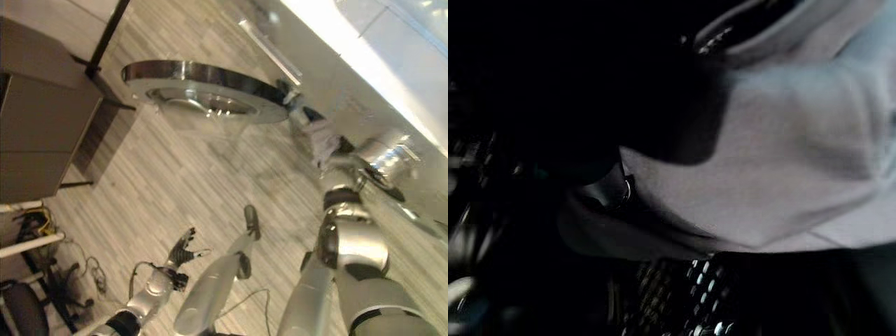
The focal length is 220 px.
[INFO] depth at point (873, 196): 0.075 m
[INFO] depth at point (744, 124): 0.071 m
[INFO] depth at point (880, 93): 0.069 m
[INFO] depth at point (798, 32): 0.082 m
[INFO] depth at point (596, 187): 0.076 m
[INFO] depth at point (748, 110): 0.070 m
